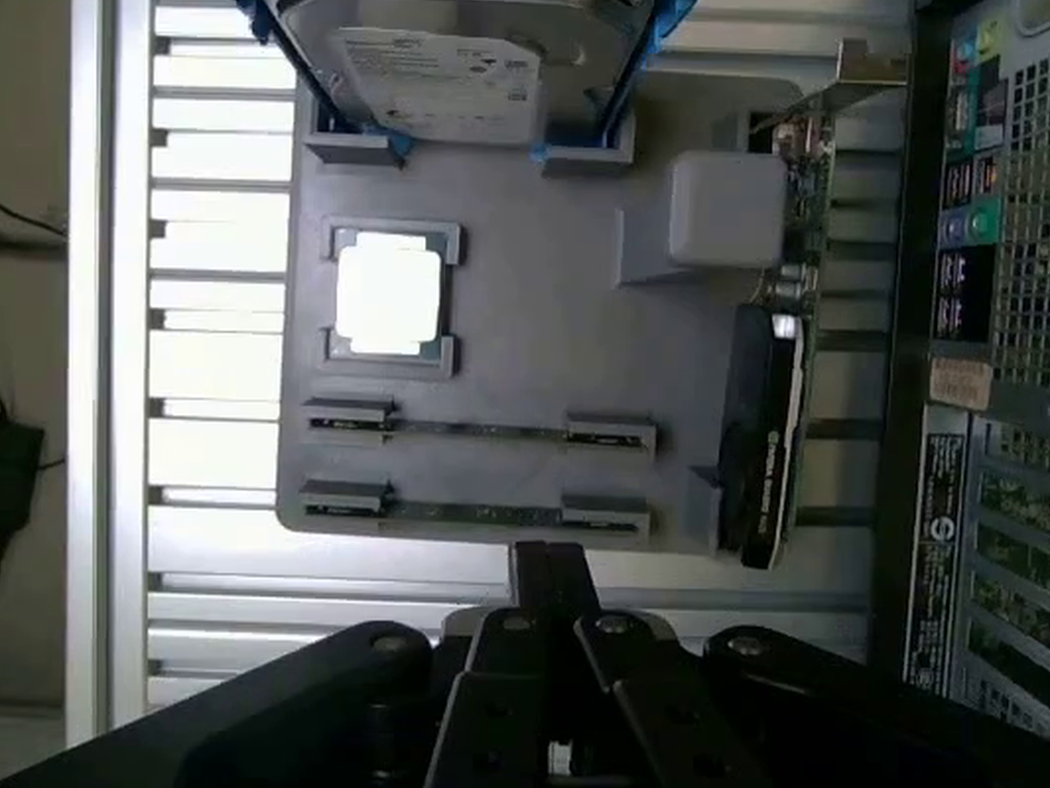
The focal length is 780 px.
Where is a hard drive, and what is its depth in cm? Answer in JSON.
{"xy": [452, 60], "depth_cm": 22.8}
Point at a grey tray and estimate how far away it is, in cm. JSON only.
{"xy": [528, 328], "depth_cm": 33.2}
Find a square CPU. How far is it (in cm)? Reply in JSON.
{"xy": [391, 296], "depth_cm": 31.9}
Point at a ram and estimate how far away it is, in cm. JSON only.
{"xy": [479, 511], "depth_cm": 33.7}
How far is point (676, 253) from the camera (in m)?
0.197
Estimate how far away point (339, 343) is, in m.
0.326
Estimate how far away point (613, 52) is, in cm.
21.5
